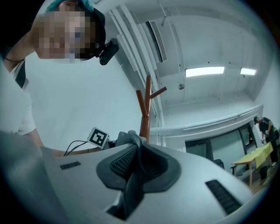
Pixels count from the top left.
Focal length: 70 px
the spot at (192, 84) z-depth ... 166 centimeters
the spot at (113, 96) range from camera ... 86 centimeters
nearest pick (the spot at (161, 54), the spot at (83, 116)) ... the spot at (83, 116)
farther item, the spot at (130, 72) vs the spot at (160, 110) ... the spot at (160, 110)
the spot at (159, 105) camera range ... 189 centimeters
